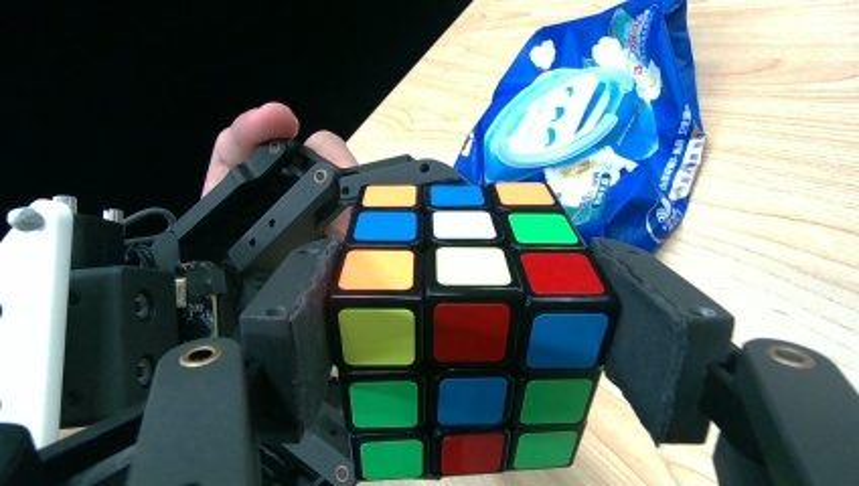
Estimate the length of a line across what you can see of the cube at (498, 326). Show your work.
Real span ≈ 5.3 cm
Endpoints: (332, 335), (615, 320)
Span in the image = √((615 − 332)² + (335 − 320)²) = 283 px
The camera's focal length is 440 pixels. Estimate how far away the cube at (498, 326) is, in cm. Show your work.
Distance = focal length × real span ÷ span in the image = 440 × 5.3 ÷ 283 = 8.2 cm
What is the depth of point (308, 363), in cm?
7.2
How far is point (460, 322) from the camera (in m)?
0.080
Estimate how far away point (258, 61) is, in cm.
90.1
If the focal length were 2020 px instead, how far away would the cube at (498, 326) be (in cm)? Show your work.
Distance = focal length × real span ÷ span in the image = 2020 × 5.3 ÷ 283 = 37.8 cm
